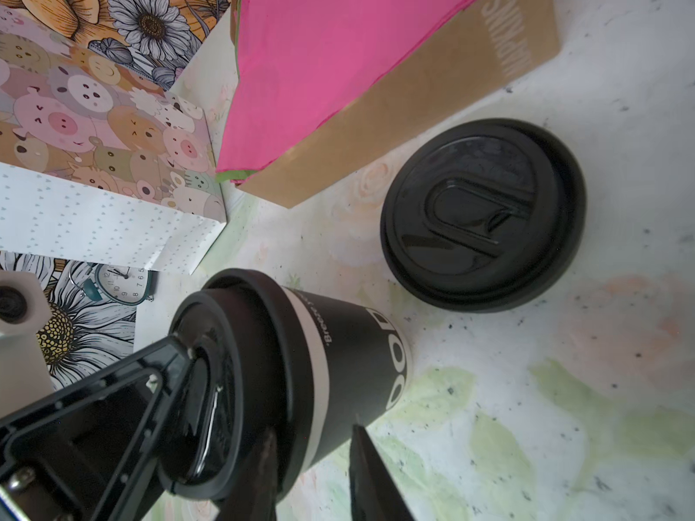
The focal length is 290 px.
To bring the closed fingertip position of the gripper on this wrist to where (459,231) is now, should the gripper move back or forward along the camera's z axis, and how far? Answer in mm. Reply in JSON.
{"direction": "forward", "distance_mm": 52}

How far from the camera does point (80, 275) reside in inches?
18.98

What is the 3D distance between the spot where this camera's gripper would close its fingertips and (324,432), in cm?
1.6

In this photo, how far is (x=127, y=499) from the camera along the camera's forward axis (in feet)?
0.315

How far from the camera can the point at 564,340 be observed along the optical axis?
14.7cm

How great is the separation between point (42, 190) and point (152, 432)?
24.3 centimetres

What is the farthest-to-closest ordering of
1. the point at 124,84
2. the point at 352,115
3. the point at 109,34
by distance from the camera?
the point at 109,34 > the point at 124,84 > the point at 352,115

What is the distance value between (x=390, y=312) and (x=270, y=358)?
11.6 centimetres

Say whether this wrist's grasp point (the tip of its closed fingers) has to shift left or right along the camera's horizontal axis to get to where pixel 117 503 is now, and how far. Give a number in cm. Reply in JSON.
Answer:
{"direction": "left", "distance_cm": 7.6}

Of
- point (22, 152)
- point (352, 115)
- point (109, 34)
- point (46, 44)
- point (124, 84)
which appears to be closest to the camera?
point (352, 115)

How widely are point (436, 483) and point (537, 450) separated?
2.25 inches

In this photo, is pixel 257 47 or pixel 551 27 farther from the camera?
pixel 257 47

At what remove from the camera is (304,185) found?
239 mm

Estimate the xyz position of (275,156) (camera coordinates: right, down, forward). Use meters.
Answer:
(-0.056, -0.073, 0.217)

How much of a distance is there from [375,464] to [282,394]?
37mm

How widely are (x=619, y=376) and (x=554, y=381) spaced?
2.2cm

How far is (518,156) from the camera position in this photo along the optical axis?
134 millimetres

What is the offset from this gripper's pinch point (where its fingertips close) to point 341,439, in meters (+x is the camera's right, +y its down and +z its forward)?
(0.008, 0.017, 0.029)

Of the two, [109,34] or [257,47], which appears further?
[109,34]

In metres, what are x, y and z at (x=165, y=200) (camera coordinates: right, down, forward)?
(-0.190, -0.058, 0.285)

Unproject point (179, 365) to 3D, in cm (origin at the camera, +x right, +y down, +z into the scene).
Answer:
(-7.1, 4.1, 11.3)

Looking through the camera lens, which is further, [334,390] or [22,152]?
[22,152]

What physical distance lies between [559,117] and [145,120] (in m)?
0.387

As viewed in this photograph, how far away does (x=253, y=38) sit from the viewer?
265 millimetres

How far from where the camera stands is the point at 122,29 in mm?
455

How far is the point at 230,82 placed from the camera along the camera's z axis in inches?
14.83

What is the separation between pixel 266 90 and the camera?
243mm
